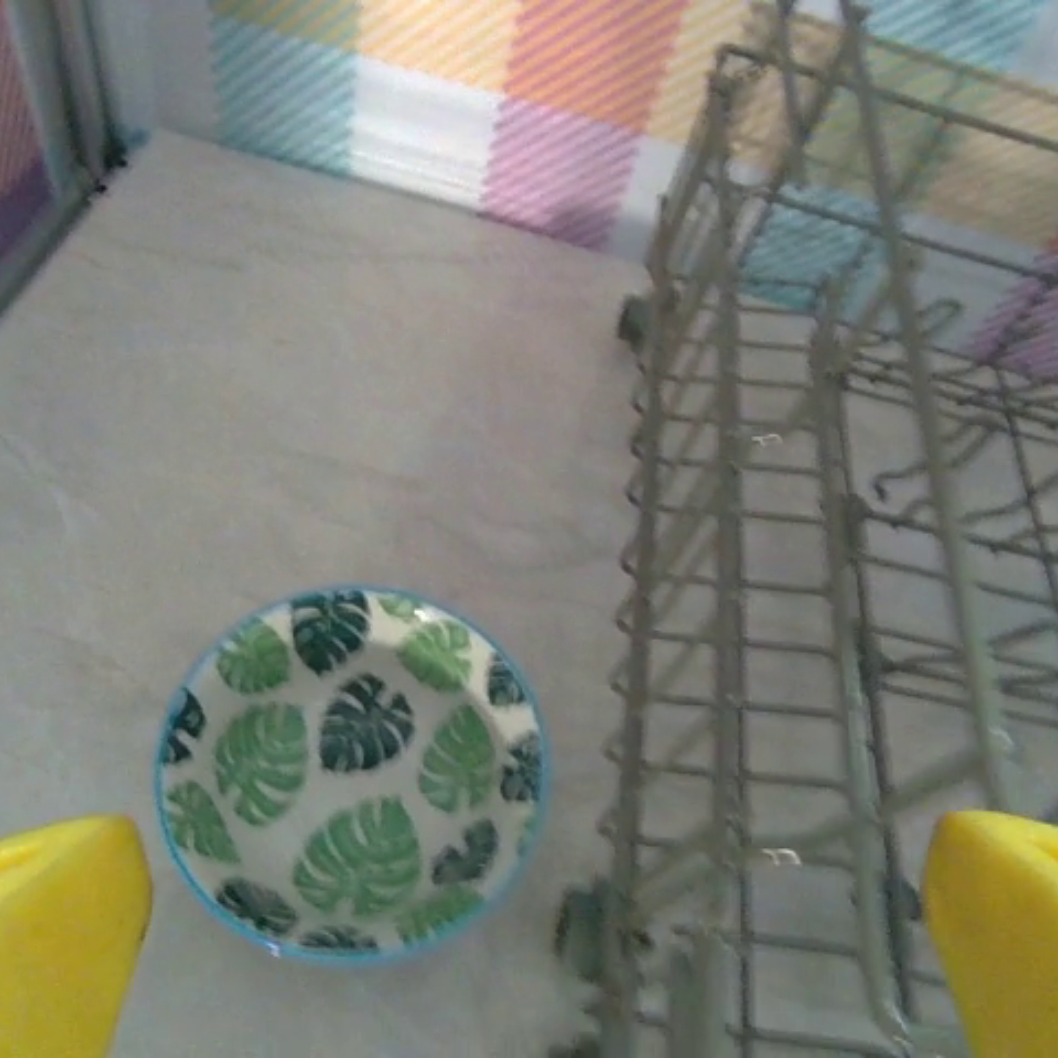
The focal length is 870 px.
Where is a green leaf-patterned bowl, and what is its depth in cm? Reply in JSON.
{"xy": [349, 774], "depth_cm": 31.6}
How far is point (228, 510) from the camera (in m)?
0.40
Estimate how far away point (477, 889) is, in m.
0.27
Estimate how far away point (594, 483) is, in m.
0.45
